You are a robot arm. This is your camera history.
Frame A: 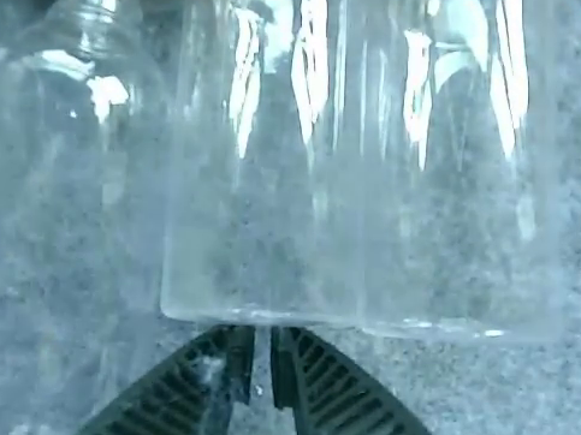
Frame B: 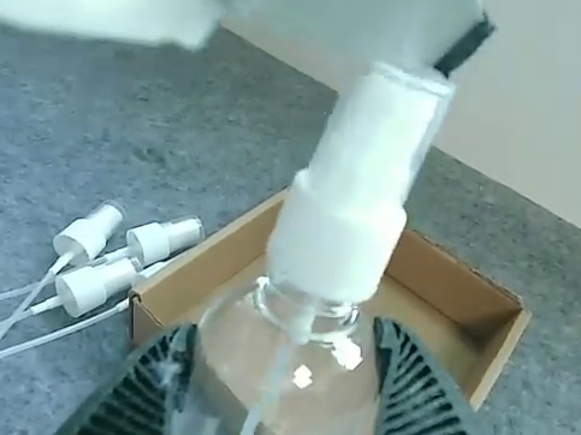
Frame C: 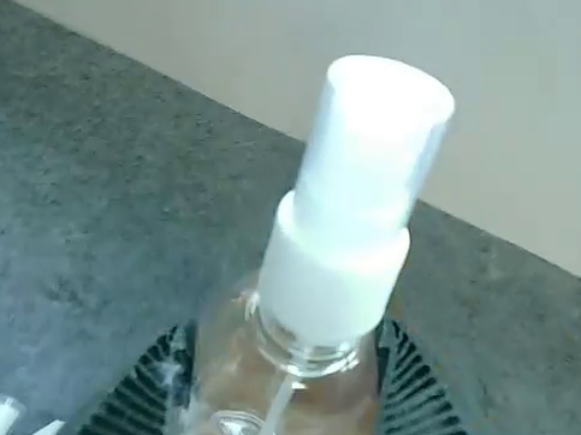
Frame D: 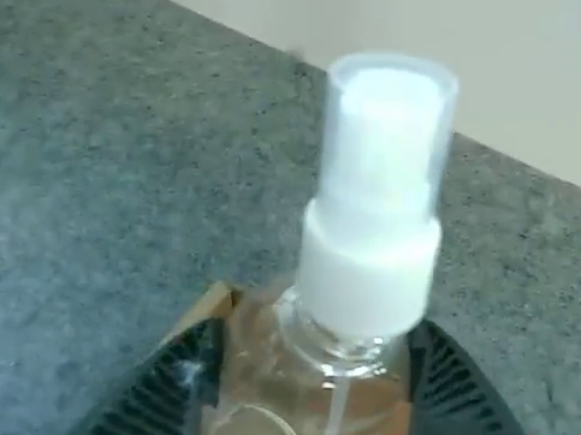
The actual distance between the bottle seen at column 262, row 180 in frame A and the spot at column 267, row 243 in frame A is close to 0.016 meters.
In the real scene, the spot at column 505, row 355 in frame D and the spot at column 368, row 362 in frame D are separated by 0.128 meters, point to point.
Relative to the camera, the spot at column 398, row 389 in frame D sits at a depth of 0.112 meters.
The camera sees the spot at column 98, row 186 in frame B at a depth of 0.355 meters.
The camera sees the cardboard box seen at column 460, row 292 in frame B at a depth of 0.321 meters.
